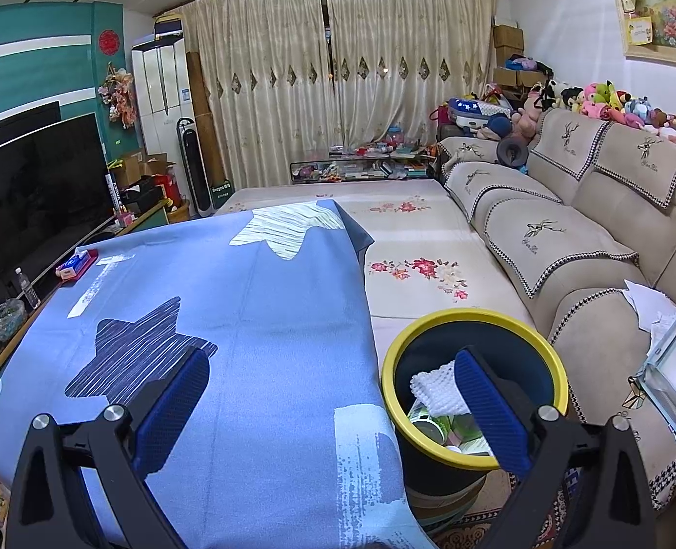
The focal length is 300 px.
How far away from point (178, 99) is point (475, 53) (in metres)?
2.762

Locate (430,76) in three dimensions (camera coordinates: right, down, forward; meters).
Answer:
(0.869, -1.819, 2.240)

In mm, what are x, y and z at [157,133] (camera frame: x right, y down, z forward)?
(-1589, -1241, 2085)

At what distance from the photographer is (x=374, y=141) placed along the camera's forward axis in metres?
2.656

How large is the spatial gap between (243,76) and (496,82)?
2.318 metres

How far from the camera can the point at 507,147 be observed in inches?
67.93

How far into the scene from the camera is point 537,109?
63.08 inches

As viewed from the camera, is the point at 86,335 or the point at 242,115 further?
the point at 242,115

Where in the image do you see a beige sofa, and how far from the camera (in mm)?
(578, 250), 797 mm

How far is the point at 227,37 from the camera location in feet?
6.738

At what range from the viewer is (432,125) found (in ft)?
8.214

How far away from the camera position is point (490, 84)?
2034 mm

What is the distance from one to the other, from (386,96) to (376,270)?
6.501ft

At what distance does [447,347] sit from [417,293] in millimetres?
789

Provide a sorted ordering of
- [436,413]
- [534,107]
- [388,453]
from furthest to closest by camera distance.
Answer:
1. [534,107]
2. [436,413]
3. [388,453]

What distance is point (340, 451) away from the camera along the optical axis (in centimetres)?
20.9

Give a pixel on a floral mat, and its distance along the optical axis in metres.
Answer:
(412, 241), 1.529 metres

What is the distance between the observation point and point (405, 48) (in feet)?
6.894

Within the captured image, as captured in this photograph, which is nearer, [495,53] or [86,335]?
[86,335]

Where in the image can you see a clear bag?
[675, 372]
